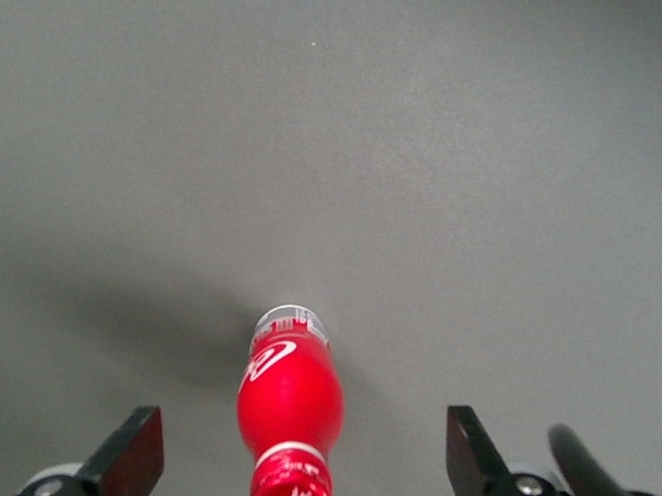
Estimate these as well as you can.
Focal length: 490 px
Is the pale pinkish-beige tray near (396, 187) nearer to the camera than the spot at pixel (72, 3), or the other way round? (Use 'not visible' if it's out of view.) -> not visible
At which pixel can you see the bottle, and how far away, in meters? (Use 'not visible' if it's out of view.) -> (288, 400), 0.197 meters
